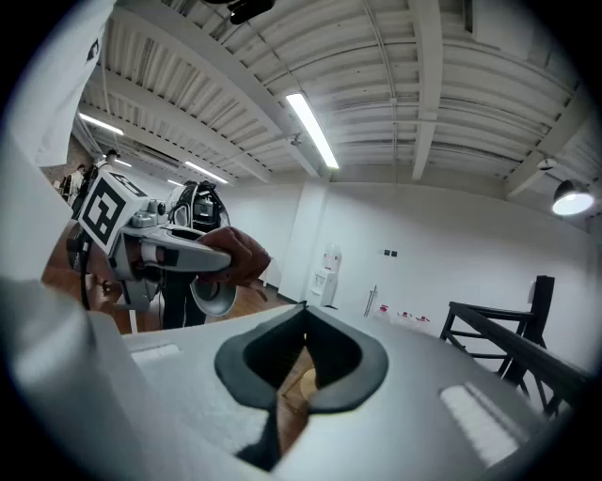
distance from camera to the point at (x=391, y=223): 2.00 m
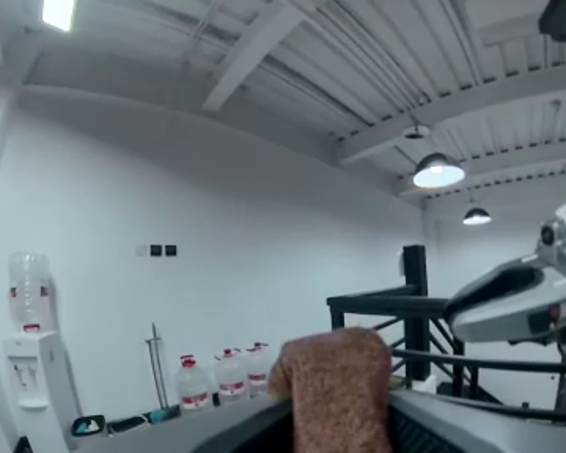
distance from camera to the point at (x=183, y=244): 1.83 m
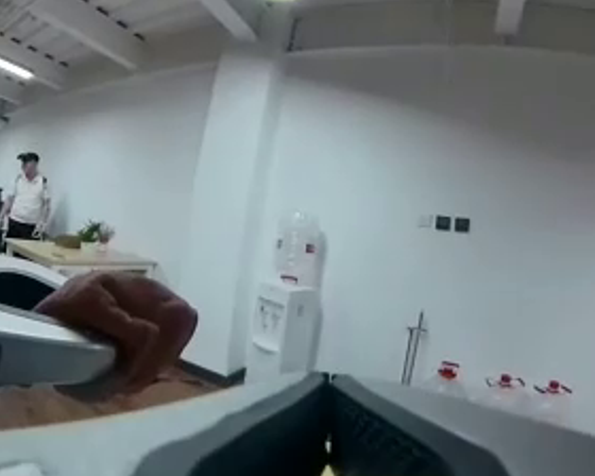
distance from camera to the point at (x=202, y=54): 2.53 m
